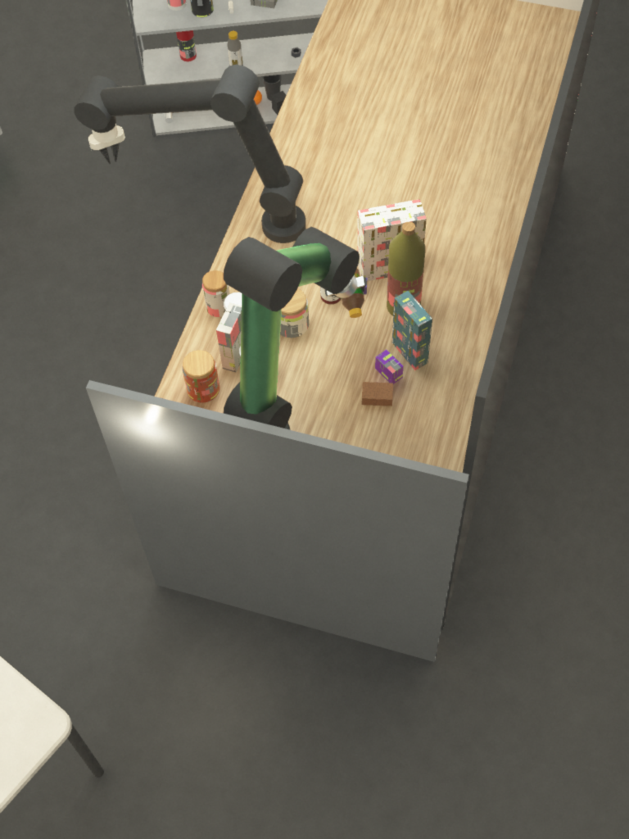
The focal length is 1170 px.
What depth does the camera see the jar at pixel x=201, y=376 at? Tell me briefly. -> It's about 2.79 metres away.
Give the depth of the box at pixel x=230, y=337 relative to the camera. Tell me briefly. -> I'd estimate 2.80 metres.
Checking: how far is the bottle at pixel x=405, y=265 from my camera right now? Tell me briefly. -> 2.82 metres.
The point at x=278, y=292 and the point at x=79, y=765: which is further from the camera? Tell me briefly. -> The point at x=79, y=765, I'd say.
